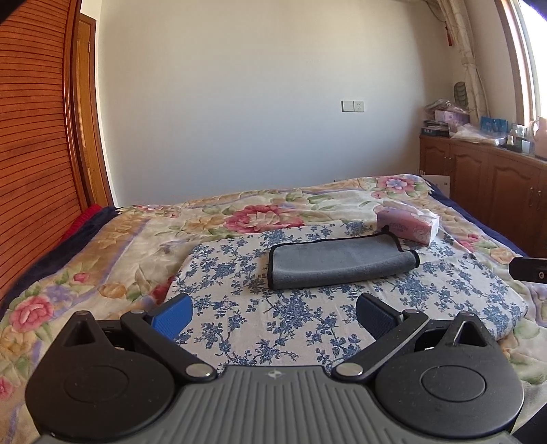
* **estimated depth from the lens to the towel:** 0.51 m.
